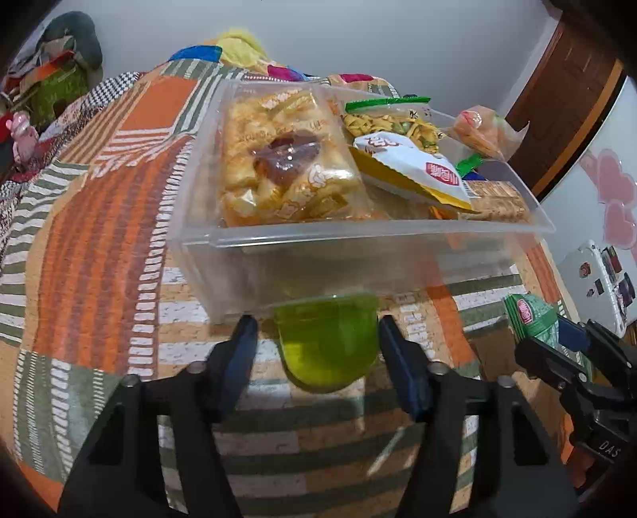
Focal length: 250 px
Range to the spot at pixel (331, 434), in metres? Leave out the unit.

0.096

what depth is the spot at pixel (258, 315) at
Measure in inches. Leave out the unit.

4.9

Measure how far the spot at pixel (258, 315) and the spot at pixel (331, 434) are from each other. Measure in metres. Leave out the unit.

0.072

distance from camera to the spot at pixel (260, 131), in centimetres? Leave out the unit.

8.1

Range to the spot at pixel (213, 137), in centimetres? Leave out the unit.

9.4

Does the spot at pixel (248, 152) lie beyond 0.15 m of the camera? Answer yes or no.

no

